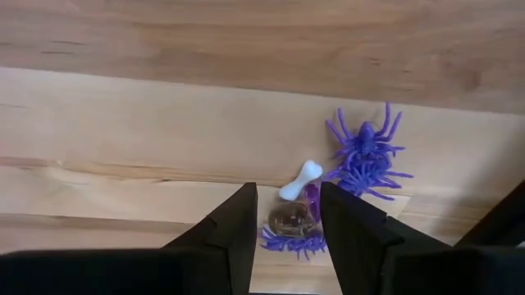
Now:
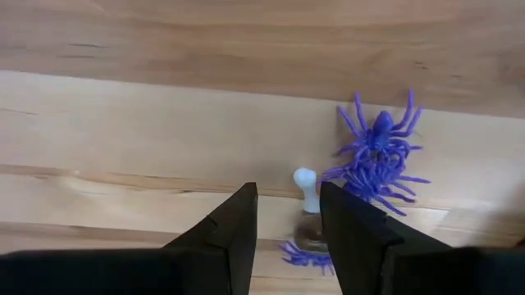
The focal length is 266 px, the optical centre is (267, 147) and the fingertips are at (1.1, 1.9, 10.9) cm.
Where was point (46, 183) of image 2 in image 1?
[30, 173]
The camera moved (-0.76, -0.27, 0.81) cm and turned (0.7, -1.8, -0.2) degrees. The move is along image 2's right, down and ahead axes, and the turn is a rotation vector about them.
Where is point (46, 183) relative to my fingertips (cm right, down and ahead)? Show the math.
In image 1: (30, 173)
Lens distortion: small
Without the rotation = (30, 173) rotated by (-0.7, 1.8, 0.2) degrees = (44, 175)
Shift in y = 175 - 183 = -8 px, too small to triangulate
Depth: about 12.0 cm
Right of the camera = (x - centre x) * depth / focal length = (46 - 267) * 12.0 / 266 = -10.0 cm
Down from the camera = (y - centre y) * depth / focal length = (183 - 147) * 12.0 / 266 = 1.6 cm
From the fingertips = (right, down, depth) - fingertips = (-10.0, 1.6, 12.0) - (1.1, 1.9, 10.9) = (-11.1, -0.3, 1.1) cm
Is that point where the fingertips would close? no
